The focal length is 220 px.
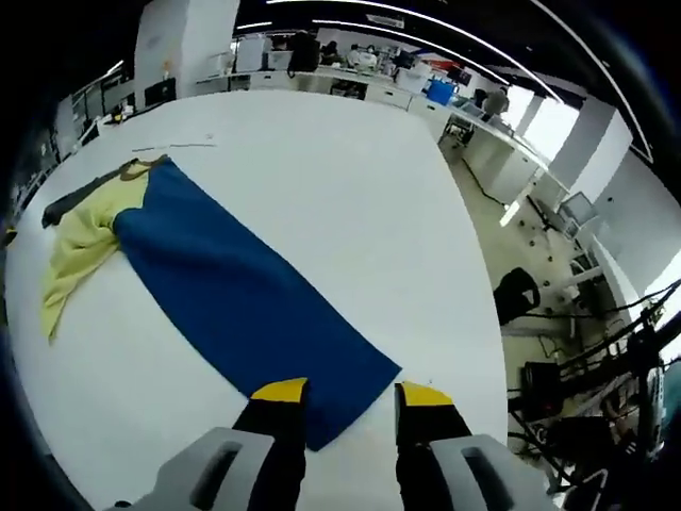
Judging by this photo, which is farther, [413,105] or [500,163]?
[500,163]

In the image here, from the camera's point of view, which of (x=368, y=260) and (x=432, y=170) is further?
(x=432, y=170)

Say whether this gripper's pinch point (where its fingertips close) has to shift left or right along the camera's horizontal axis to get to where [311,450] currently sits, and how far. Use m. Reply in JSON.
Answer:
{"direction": "left", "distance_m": 0.034}

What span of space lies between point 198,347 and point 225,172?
242 millimetres

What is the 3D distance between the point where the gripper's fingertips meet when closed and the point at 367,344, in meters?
0.028

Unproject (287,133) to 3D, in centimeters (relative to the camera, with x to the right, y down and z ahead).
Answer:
(-11.4, -27.2, 35.7)

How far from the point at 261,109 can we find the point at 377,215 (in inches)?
20.36

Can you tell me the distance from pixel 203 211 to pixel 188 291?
0.096 meters

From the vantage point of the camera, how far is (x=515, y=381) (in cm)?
100.2

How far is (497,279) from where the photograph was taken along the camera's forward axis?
1.422 metres

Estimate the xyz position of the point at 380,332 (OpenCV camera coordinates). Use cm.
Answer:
(2.4, 4.1, 16.1)

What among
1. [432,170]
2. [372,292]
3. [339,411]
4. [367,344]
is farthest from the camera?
[432,170]

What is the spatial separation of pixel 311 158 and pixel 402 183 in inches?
5.60

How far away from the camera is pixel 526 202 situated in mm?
2448

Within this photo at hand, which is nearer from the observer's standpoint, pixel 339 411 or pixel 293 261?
pixel 339 411

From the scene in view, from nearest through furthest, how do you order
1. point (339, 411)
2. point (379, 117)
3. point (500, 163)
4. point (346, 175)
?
1. point (339, 411)
2. point (346, 175)
3. point (379, 117)
4. point (500, 163)

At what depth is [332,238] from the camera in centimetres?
20.9

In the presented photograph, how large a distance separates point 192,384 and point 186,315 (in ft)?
0.171

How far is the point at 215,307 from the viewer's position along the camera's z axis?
0.146 meters

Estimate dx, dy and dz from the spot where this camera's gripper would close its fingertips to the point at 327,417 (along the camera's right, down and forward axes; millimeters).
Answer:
(-24, 35, -4)

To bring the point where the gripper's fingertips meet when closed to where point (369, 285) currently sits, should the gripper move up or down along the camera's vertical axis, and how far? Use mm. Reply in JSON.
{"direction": "up", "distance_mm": 48}

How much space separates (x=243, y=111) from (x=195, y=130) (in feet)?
0.511

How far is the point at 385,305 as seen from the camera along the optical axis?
6.82 inches

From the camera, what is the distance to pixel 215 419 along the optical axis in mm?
107

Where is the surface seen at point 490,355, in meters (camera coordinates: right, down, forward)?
(0.129, 0.071, 0.166)

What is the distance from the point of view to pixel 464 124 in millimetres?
2802

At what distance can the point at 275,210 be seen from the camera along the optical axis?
223 millimetres
